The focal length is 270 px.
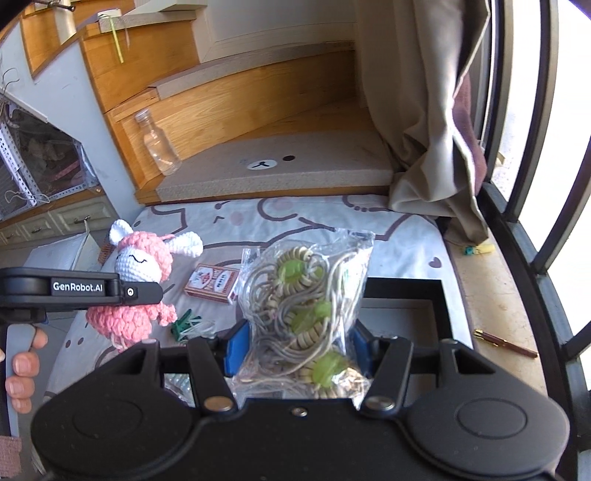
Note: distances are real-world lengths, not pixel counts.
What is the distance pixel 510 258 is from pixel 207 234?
1.920 ft

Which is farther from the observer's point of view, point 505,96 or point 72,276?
point 505,96

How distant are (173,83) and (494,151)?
0.739m

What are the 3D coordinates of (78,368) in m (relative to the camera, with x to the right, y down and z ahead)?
(-0.407, 0.205, 0.342)

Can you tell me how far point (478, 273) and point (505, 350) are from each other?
0.556 ft

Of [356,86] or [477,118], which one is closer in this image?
[477,118]

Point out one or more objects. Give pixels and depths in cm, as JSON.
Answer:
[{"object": "black tray", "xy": [439, 292], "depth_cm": 32.8}, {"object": "pen", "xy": [506, 342], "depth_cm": 34.9}]

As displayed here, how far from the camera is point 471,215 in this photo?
0.466 meters

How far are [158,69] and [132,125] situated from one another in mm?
256

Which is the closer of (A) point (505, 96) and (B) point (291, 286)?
(B) point (291, 286)

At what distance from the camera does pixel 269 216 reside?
55.5cm

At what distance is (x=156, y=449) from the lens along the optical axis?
0.121ft

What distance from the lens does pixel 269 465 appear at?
3.9 cm

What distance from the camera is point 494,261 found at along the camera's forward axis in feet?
1.542

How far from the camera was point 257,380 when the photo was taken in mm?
115

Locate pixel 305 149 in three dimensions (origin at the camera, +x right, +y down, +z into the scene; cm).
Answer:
(0.8, -24.8, 61.2)

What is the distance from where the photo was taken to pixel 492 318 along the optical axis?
0.392 meters

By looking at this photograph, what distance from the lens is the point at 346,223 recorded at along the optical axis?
1.692 feet
